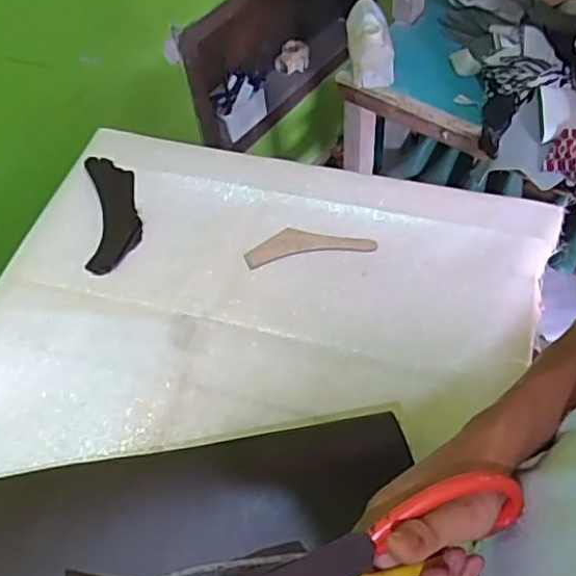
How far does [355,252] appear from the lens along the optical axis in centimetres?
76.5

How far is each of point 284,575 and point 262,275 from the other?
0.448 meters

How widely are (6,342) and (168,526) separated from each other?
0.296 meters

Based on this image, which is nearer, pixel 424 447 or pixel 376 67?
pixel 424 447

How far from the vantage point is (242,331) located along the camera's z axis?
73.1 cm

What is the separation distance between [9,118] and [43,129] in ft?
0.215

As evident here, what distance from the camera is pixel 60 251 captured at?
2.656ft

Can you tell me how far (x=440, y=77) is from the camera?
1124mm

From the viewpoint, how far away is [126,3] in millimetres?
1226

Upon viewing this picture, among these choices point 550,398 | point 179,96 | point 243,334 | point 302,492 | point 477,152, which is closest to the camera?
point 550,398

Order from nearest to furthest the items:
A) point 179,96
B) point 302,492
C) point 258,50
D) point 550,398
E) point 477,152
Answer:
point 550,398 < point 302,492 < point 477,152 < point 179,96 < point 258,50

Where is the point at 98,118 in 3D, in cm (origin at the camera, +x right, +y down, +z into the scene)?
(-34.5, -31.2, 121.6)

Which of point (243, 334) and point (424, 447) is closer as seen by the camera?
point (424, 447)

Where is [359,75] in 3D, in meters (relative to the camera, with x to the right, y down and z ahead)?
(0.119, -0.356, 1.079)

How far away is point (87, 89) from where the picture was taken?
3.852 feet

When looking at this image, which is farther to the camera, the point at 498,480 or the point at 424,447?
the point at 424,447

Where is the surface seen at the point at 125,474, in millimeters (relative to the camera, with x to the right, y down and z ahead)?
(-146, 168, 618)

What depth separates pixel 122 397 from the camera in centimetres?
70.2

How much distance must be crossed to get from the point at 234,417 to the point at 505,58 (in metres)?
0.744

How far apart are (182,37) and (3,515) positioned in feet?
3.113

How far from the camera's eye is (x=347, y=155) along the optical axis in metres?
1.305

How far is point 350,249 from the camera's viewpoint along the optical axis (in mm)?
770

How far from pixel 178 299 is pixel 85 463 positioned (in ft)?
0.651
